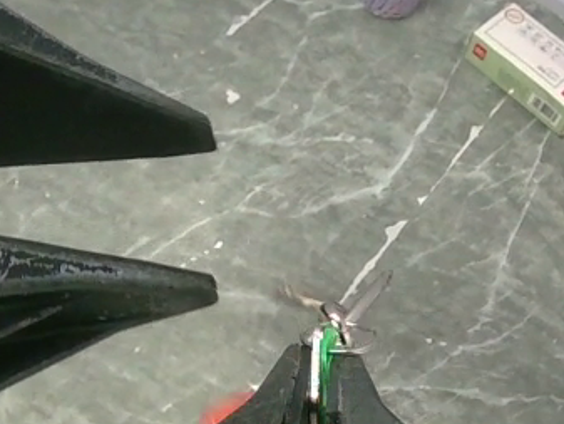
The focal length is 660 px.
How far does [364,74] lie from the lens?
1.910ft

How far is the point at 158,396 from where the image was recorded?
0.456 meters

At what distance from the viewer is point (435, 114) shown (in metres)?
0.565

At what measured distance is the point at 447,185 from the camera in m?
0.534

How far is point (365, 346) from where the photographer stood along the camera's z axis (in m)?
0.468

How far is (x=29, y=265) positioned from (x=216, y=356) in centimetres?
33.2

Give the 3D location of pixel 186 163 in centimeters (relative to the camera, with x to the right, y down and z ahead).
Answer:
(-7.5, -3.7, 54.1)

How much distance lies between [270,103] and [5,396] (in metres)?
0.301

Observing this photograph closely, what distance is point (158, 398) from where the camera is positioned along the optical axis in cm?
45.6

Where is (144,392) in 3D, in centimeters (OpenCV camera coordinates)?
(-9.5, 12.5, 45.7)

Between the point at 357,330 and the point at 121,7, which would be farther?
the point at 121,7

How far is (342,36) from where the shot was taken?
0.601 meters

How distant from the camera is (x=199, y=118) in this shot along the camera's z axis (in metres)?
0.208

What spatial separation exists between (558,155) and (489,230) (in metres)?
0.100

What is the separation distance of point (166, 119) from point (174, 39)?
1.358ft

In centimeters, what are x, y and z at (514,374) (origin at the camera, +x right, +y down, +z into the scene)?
(17.1, 11.9, 46.2)

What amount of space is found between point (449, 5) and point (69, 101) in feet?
1.641

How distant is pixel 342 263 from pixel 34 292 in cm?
36.3

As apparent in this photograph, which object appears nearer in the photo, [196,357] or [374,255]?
[196,357]

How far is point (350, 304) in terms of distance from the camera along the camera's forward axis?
487 millimetres

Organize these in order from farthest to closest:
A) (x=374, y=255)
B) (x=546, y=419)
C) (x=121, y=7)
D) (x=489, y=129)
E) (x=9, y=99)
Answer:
(x=121, y=7)
(x=489, y=129)
(x=374, y=255)
(x=546, y=419)
(x=9, y=99)

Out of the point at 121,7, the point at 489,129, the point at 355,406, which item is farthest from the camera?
the point at 121,7

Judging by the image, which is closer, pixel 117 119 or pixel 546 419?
pixel 117 119
